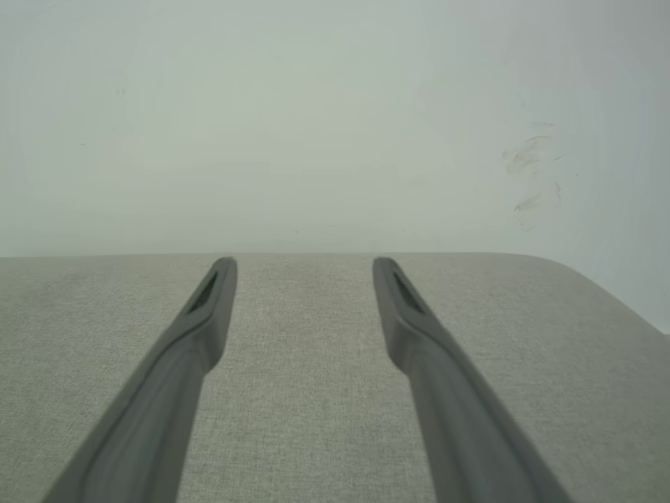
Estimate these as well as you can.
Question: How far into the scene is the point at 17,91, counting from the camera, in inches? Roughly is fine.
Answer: 22 inches.

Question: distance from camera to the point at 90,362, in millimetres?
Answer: 285 millimetres.

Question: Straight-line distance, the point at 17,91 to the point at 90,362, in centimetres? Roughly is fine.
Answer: 63 centimetres.

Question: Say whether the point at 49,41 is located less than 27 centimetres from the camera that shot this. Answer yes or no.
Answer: No.

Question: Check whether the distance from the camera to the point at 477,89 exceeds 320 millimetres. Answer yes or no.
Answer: Yes.

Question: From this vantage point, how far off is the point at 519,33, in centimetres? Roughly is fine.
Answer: 56 centimetres.

